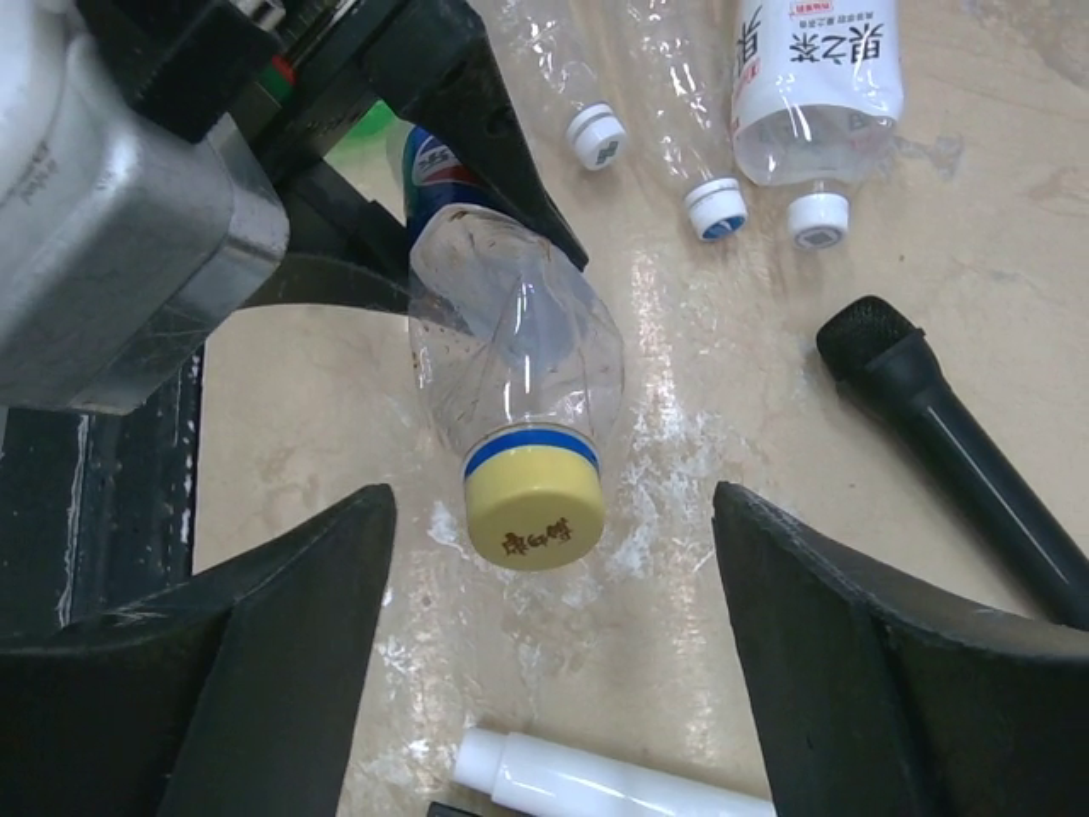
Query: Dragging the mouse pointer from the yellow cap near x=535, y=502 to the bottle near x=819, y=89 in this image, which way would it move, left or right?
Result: right
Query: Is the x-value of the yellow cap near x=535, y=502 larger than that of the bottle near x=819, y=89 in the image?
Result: no
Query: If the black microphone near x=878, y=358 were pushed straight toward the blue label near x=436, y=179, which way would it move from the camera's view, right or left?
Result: left
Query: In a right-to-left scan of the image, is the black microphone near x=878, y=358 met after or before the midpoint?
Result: before
